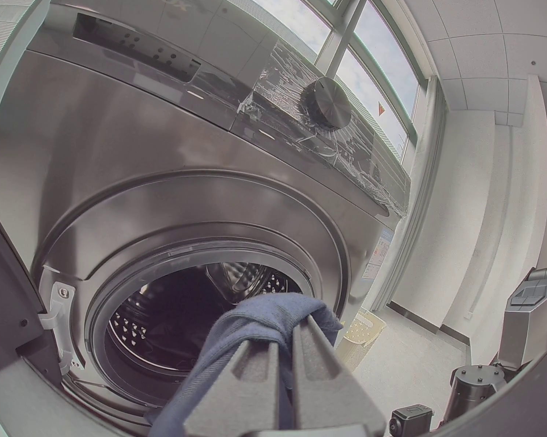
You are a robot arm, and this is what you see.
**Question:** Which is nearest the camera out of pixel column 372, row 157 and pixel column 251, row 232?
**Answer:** pixel column 251, row 232

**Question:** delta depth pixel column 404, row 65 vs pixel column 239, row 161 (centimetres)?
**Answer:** 126.5

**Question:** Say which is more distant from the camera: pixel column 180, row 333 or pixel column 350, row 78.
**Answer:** pixel column 350, row 78

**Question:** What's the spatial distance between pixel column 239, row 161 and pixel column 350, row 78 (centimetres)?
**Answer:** 152.0

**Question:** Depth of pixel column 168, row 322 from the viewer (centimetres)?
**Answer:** 36.7

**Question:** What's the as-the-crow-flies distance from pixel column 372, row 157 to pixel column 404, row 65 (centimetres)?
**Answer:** 238.9

